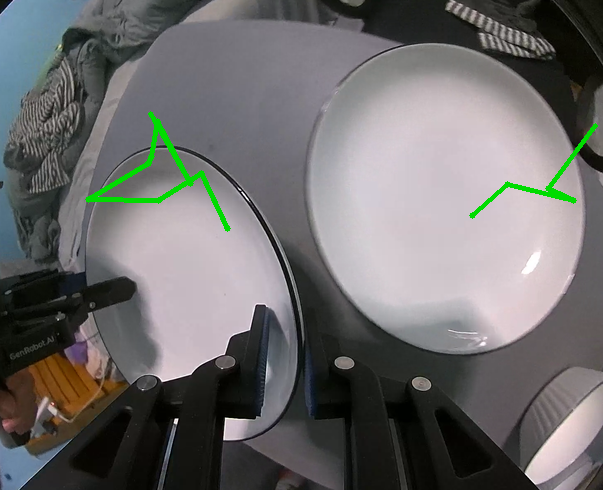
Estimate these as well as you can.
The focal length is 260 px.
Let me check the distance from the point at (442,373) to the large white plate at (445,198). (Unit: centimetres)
11.9
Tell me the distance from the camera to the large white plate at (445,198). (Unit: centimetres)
13.0
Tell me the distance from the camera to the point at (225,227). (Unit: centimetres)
11.7
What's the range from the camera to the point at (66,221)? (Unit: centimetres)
71.7
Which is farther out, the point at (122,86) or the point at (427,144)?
point at (122,86)
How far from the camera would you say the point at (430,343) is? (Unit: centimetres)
11.4
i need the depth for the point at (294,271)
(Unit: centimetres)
17.3
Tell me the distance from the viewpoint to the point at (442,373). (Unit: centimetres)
14.4
